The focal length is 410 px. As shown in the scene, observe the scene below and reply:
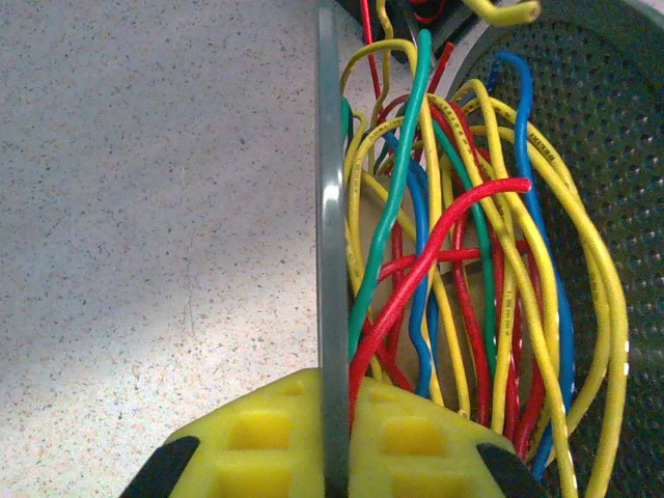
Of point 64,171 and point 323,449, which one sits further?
point 64,171

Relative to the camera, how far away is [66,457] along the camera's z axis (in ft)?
1.077

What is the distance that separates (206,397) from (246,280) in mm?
102

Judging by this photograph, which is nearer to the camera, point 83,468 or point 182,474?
point 182,474

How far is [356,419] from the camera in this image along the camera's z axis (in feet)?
0.228

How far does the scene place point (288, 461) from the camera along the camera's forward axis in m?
0.059

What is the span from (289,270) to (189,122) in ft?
0.488

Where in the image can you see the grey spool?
[330,260]

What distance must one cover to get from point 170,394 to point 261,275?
0.124m

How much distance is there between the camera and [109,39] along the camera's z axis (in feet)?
1.097

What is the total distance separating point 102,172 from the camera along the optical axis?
33.3 cm

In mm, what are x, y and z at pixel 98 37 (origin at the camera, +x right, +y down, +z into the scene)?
(-196, -176, 334)

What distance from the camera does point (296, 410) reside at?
73mm

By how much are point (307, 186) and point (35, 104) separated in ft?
0.775

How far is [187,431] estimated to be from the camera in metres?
0.066

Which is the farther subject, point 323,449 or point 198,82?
point 198,82

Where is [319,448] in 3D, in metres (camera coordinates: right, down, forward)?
(-0.002, 0.030, 0.061)

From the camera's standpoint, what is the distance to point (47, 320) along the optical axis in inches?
12.98
